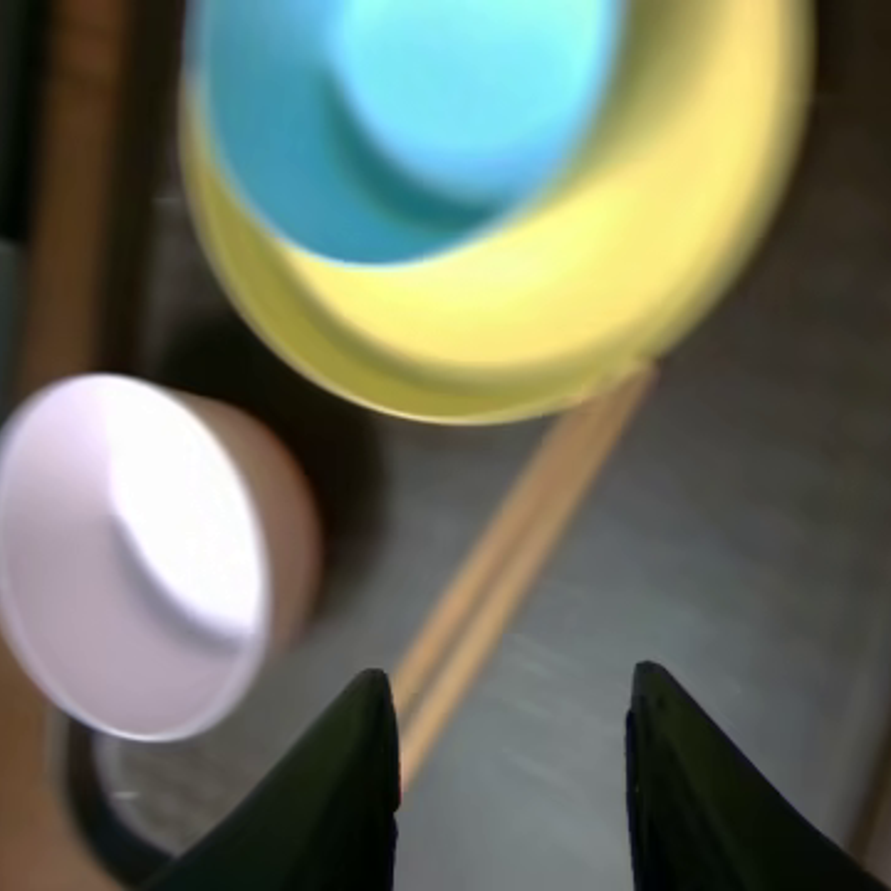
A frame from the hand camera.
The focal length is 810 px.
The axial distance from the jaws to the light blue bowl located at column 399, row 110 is 20.1 cm.
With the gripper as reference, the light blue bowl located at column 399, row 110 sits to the left.
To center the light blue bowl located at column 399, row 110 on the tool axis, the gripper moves 3.1 cm left and 6.1 cm up.
